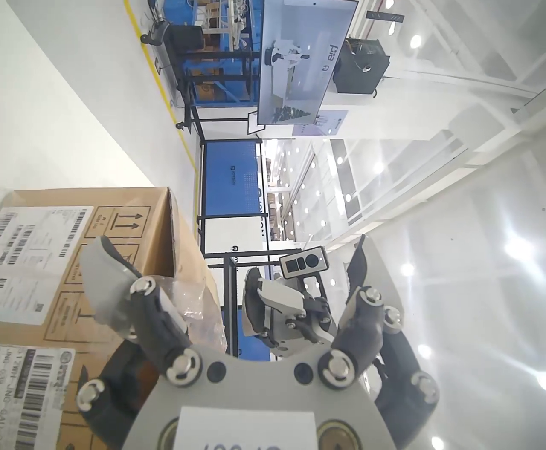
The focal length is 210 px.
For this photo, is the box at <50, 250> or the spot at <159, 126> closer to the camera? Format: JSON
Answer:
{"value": "box at <50, 250>"}
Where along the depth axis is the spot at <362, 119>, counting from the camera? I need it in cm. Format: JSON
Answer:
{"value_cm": 355}
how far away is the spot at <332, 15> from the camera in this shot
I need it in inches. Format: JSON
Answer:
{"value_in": 67}
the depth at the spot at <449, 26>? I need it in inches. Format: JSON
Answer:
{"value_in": 166}
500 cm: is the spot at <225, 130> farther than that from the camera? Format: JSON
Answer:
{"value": false}
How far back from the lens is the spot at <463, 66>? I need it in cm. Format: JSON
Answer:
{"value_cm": 420}
